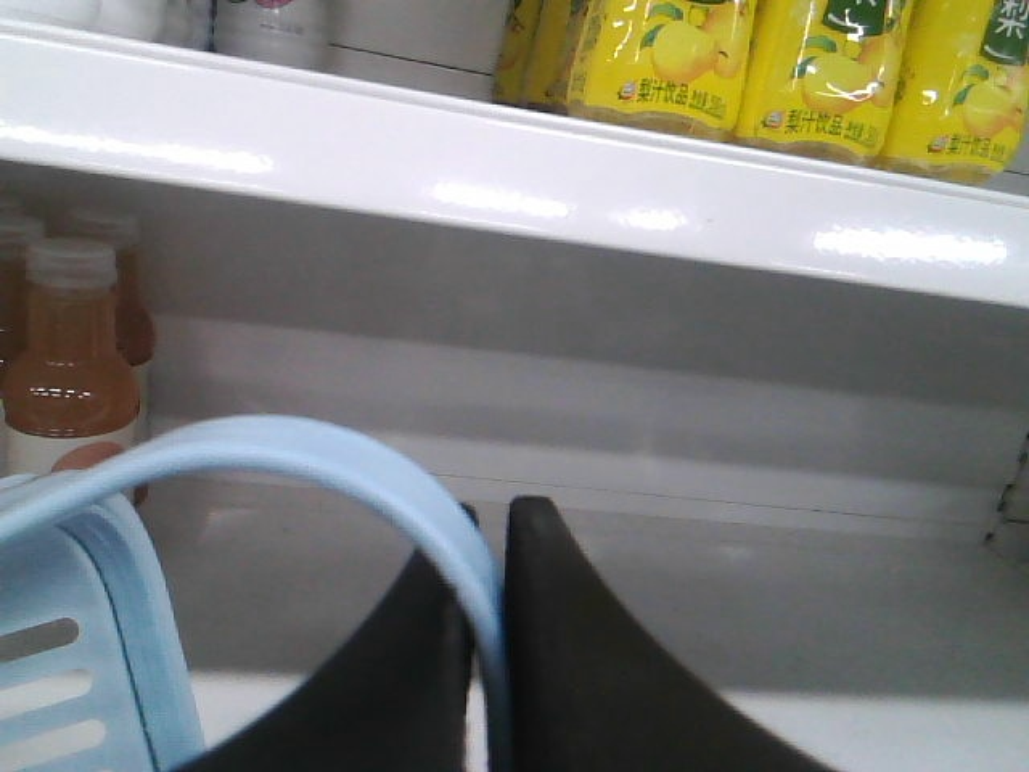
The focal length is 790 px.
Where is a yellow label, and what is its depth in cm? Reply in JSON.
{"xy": [827, 55], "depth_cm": 29.2}
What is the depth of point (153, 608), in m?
0.185
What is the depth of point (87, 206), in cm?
47.2
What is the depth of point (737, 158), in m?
0.223
